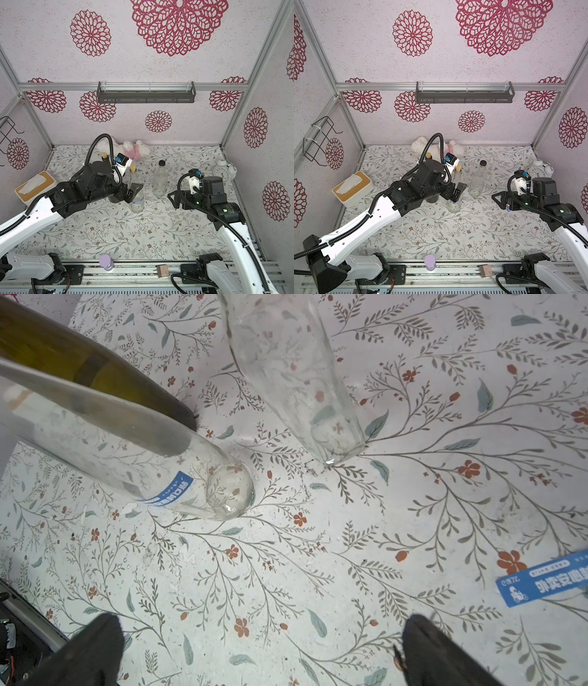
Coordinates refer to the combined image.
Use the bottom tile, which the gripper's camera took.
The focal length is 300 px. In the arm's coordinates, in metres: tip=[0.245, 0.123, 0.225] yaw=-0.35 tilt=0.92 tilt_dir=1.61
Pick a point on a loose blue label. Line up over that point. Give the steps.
Loose blue label: pixel (561, 576)
Going straight down, the gripper lands at: (369, 603)
Offset right in the image ≈ 0.142 m
Offset up in the image ≈ 0.023 m
Image right, in the arm's axes = (cos(yaw), sin(yaw)) = (cos(-0.35), sin(-0.35)) = (0.939, -0.343)
Image up, in the arm's axes = (-sin(yaw), cos(yaw)) = (0.343, 0.939)
Move = offset right × image right + offset up × image up = 0.142 × (0.939, -0.343) + 0.023 × (0.343, 0.939) = (0.141, -0.027) m
Target = tip + move = (0.245, 0.123) + (0.141, -0.027) = (0.386, 0.096) m
Distance to move = √(0.141² + (-0.027)²) = 0.144 m
Lined up before the move (within 0.02 m)? 0.144 ≥ 0.02, so no
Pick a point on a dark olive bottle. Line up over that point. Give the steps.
Dark olive bottle: pixel (21, 333)
Going straight down, the gripper lands at: (369, 603)
Offset right in the image ≈ -0.230 m
Offset up in the image ≈ 0.198 m
Image right, in the arm's axes = (cos(yaw), sin(yaw)) = (cos(-0.35), sin(-0.35)) = (0.939, -0.343)
Image up, in the arm's axes = (-sin(yaw), cos(yaw)) = (0.343, 0.939)
Move = offset right × image right + offset up × image up = -0.230 × (0.939, -0.343) + 0.198 × (0.343, 0.939) = (-0.148, 0.265) m
Target = tip + move = (0.245, 0.123) + (-0.148, 0.265) = (0.097, 0.388) m
Distance to move = √((-0.148)² + 0.265²) = 0.304 m
Lined up before the move (within 0.02 m)? 0.304 ≥ 0.02, so no
